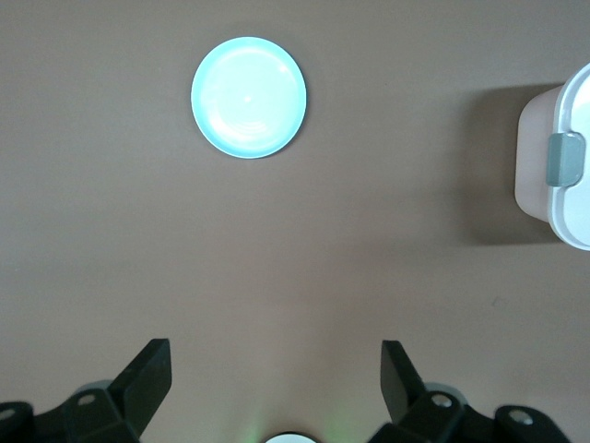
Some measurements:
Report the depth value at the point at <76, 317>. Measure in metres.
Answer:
0.676 m
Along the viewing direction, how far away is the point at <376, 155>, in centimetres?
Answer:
59.2 cm
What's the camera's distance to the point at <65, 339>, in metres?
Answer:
0.687 m
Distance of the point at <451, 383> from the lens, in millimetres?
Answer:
665 mm
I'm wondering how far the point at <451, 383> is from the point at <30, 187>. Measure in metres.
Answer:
0.846 m
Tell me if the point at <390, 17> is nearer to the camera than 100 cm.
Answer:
yes
